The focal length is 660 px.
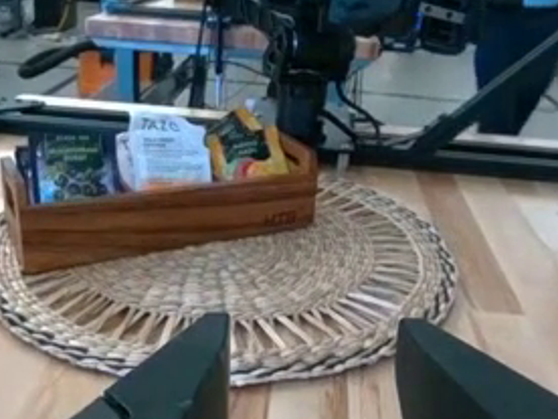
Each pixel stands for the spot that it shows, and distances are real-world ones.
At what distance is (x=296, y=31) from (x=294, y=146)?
0.103m

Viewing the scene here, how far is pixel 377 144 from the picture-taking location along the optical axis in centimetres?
74.6

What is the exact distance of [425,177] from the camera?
0.728 m

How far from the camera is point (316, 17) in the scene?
597 mm

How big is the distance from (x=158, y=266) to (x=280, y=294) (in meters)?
0.097

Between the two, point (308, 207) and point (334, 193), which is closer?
point (308, 207)

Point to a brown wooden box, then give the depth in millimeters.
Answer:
(156, 213), 503 millimeters

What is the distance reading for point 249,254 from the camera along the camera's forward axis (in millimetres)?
515

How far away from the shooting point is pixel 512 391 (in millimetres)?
78

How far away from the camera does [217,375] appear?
8.3 cm

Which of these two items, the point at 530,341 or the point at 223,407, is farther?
the point at 530,341

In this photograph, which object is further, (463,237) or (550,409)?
(463,237)

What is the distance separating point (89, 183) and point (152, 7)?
1.621 m

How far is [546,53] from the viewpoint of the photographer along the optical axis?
2.352 feet

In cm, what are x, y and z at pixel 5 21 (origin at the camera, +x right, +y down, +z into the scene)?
(-201.8, -138.1, 481.9)

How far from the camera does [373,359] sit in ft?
1.304

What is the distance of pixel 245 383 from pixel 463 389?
0.302 m

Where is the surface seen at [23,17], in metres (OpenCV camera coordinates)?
(-1.788, -1.338, 4.578)
